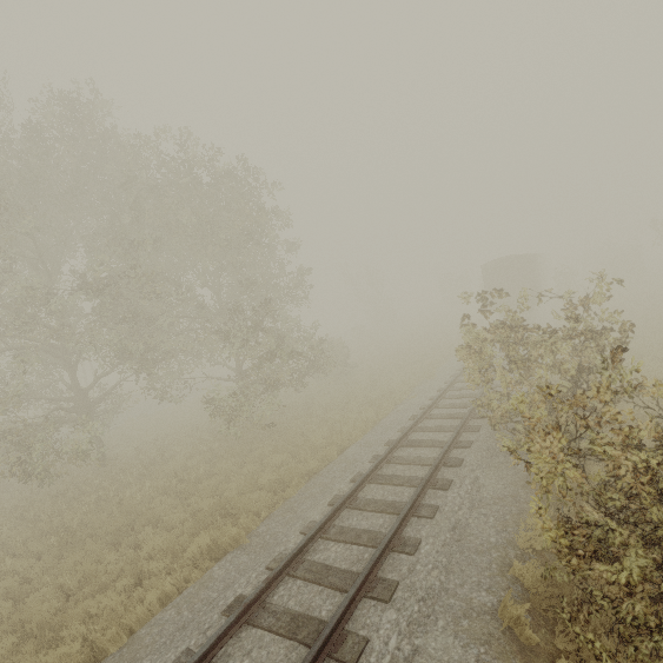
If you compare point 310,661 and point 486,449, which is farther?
point 486,449

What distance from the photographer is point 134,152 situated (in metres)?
13.6

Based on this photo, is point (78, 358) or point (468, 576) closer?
point (468, 576)

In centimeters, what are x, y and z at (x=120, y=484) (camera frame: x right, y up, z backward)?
(-789, -579, -1403)

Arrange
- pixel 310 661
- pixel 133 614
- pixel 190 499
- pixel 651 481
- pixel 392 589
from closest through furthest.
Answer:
1. pixel 651 481
2. pixel 310 661
3. pixel 392 589
4. pixel 133 614
5. pixel 190 499

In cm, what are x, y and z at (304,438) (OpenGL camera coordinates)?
(-106, -429, -1476)

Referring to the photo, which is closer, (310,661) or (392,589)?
(310,661)

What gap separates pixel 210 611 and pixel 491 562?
4665 mm

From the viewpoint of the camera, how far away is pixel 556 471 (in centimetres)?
386

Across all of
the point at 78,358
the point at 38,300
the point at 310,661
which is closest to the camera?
the point at 310,661

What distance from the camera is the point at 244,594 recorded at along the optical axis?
20.4ft

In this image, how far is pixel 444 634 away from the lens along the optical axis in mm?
4809

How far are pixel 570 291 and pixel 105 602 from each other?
1112cm

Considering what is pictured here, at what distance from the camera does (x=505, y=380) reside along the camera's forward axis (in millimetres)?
7908

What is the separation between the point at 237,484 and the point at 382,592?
23.6ft

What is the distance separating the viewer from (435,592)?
5.48 meters

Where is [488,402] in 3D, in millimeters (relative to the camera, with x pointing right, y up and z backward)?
(3522, -1611, -8325)

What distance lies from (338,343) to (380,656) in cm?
2038

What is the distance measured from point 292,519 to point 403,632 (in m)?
4.05

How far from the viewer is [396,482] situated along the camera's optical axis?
8656mm

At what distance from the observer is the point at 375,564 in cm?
601
